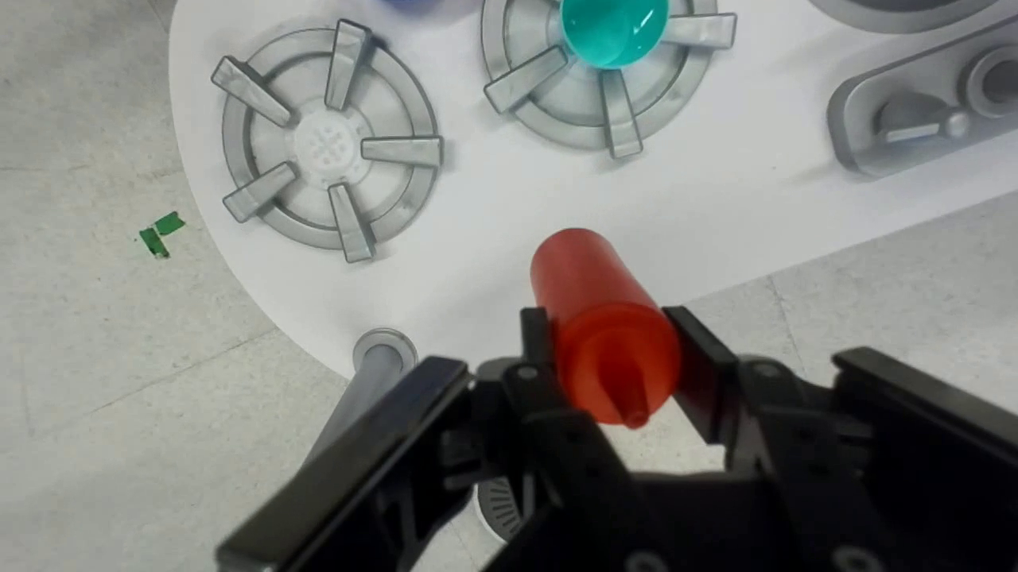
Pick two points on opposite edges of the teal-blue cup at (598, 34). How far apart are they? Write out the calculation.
Actual size: about 4.4 cm
Endpoints: (564, 34), (662, 34)
Size in pixels = 662 - 564 = 98 px
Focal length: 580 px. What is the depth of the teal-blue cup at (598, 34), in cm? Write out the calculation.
Distance = focal length * actual size / size in pixels = 580 * 4.4 / 98 = 26.0 cm
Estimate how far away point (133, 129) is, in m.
0.796
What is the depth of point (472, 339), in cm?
39.1
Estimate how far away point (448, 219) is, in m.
0.367
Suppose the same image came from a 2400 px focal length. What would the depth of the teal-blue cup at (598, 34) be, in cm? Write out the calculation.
Distance = focal length * actual size / size in pixels = 2400 * 4.4 / 98 = 107.8 cm
